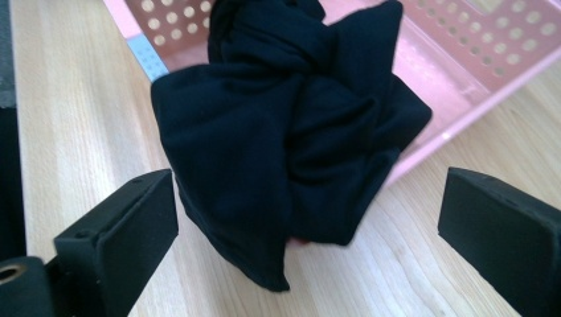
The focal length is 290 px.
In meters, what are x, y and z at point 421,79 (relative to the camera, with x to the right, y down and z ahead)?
(0.141, -0.078, 0.286)

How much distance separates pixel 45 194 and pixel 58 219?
0.072 ft

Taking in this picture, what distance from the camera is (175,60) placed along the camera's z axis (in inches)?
10.05

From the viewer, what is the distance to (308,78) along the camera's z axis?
0.486ft

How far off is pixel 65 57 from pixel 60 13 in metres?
0.054

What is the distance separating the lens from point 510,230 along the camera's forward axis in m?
0.066

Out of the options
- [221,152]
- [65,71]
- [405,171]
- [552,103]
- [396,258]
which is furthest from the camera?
[552,103]

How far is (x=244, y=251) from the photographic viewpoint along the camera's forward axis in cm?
13.5

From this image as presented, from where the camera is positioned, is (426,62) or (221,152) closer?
(221,152)

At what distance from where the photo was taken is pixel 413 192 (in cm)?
23.3

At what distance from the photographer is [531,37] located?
0.250 meters

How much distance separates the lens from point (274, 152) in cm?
12.0

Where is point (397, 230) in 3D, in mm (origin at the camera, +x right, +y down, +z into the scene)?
(89, 55, 218)

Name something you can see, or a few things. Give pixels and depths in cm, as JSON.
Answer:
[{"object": "basket", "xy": [488, 45], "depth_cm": 27.7}, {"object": "cloth", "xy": [285, 139], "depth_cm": 12.9}]

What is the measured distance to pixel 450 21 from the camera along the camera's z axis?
0.296 metres

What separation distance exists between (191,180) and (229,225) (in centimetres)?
2.6

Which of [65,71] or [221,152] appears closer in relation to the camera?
[221,152]

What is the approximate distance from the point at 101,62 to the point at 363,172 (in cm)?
24.3
